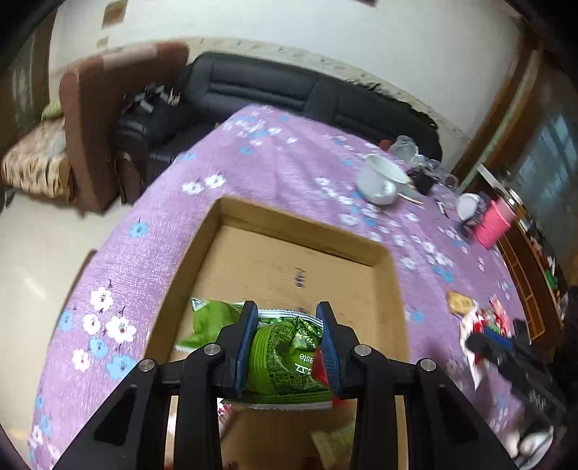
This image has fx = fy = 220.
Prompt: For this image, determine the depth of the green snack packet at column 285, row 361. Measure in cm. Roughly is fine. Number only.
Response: 9

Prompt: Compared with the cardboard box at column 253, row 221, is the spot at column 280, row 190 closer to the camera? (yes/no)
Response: no

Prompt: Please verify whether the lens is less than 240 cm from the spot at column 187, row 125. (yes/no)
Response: yes

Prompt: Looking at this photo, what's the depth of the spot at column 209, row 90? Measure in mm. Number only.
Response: 1081

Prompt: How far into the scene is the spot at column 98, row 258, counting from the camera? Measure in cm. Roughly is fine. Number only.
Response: 17

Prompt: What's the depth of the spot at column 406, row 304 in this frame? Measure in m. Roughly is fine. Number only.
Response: 0.25

